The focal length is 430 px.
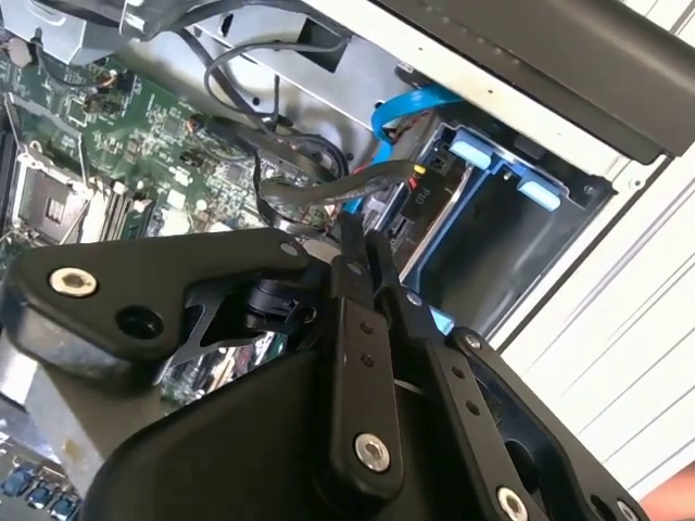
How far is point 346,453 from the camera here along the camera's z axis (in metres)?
0.06

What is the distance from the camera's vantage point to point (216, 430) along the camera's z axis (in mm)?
65

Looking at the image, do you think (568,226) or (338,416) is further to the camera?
(568,226)

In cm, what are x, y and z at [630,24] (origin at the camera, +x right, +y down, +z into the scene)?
(9.3, -7.6, 13.9)

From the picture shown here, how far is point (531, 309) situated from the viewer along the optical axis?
179 mm

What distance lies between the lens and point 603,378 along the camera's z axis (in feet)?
1.18

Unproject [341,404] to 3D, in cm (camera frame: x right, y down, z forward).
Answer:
(-0.1, 2.4, 7.1)

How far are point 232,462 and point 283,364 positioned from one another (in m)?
0.03

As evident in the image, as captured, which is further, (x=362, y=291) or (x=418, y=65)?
(x=418, y=65)

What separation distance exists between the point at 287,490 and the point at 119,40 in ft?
0.95

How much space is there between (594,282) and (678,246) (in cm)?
6.0

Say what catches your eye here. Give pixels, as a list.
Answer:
- blue cable [406,107]

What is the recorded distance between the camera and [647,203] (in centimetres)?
30.2

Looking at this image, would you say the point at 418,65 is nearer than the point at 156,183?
Yes

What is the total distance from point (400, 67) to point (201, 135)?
0.658 feet

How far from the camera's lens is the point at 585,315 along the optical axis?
342 mm

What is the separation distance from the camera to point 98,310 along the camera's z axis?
0.230ft

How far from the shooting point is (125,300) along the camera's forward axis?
7.5 cm
